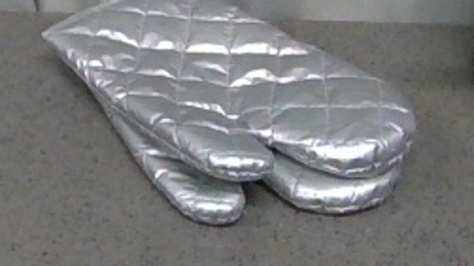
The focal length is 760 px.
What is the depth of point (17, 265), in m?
0.445
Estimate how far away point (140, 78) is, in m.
0.552
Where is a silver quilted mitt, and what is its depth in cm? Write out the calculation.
Location: (206, 89)
Endpoints: (51, 27), (383, 199)
Apparent size = sqrt((383 - 51)^2 + (199 - 27)^2) = 374 px
Physical size ≈ 28.2 cm
Distance = focal length * physical size / apparent size = 760 * 28.2 / 374 = 57.3 cm
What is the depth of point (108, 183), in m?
0.509
